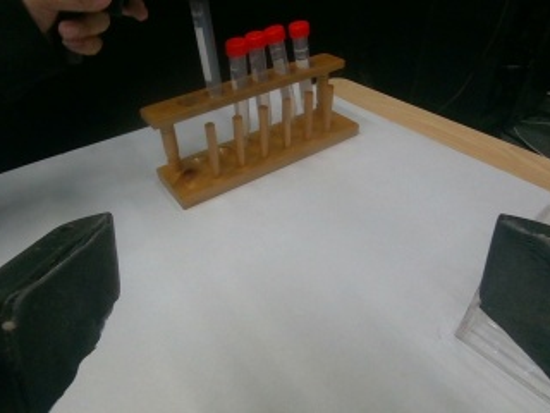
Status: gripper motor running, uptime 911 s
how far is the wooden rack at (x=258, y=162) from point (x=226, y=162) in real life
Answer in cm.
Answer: Around 3.5 cm, point to point.
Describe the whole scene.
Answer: A wooden rack holding several clear tubes, most with red caps, stands on a white surface with a wooden edge. Two dark gripper fingers show at the left and right, with part of a clear plastic object near the right one. A hand is visible at the top left against a dark background.
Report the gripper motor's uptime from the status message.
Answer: The gripper motor's uptime is 911 s.
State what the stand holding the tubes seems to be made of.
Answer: Light brown wood.
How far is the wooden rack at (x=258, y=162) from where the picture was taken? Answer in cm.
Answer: 40.2 cm from the camera.
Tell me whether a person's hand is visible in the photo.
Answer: Yes, part of a hand is visible at the top left.
